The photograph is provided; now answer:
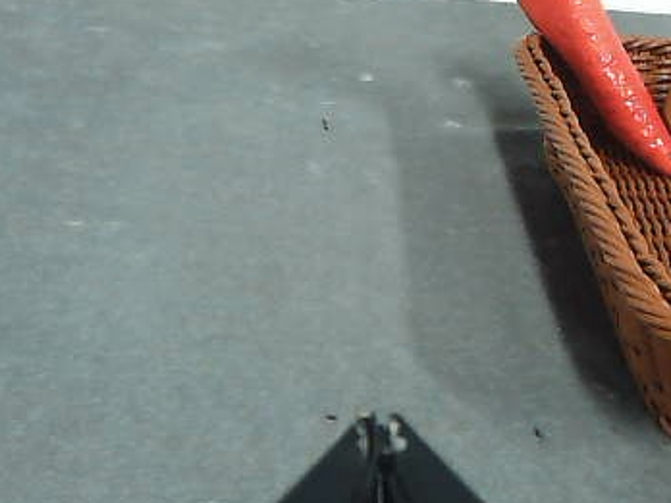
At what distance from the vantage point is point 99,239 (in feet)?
1.265

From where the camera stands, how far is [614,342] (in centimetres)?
35.2

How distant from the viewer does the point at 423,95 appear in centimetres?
55.8

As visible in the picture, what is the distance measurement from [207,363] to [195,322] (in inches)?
0.97

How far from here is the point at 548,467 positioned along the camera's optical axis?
291mm

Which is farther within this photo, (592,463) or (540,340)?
(540,340)

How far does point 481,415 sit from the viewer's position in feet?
1.016

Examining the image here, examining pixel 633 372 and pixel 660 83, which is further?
pixel 660 83

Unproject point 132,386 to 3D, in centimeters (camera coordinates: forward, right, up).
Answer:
(30.8, -7.1, -4.7)

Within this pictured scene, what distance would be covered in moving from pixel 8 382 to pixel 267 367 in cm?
8.8

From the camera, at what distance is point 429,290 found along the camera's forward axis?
0.373 meters

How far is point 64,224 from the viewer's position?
394 millimetres

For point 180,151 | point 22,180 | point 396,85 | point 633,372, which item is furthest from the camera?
point 396,85

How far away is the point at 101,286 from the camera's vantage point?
0.357 meters

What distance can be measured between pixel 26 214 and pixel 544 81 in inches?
9.84

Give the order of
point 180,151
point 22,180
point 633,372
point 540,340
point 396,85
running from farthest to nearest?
point 396,85 → point 180,151 → point 22,180 → point 540,340 → point 633,372

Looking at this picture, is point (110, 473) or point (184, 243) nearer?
point (110, 473)

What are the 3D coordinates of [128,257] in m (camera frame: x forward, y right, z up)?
(0.376, -0.087, -0.003)

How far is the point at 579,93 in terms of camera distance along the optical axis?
47.3 centimetres

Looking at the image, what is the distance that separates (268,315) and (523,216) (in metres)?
0.153

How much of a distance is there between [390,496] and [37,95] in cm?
45.2

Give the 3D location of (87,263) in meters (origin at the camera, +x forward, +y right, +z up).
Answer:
(0.369, -0.102, -0.005)

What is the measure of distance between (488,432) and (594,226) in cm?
8.4
